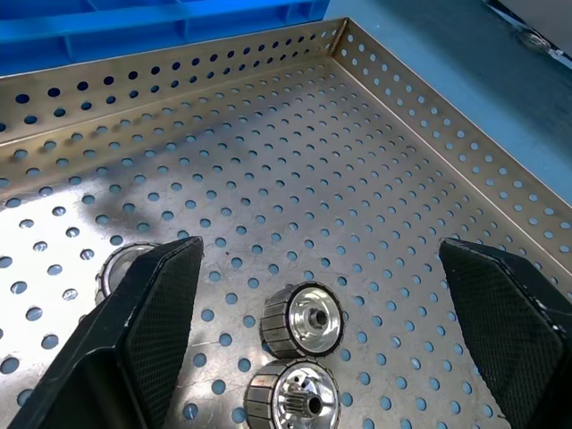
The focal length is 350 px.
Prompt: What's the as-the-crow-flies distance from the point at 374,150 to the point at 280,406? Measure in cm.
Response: ~21 cm

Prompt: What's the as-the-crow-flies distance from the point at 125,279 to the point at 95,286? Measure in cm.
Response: ~11 cm

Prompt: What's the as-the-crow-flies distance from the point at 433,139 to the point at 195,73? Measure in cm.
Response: ~21 cm

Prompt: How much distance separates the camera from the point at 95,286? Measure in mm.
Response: ~165 mm

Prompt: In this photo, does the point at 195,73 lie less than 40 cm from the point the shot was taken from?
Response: yes

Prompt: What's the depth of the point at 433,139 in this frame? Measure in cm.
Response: ~31 cm

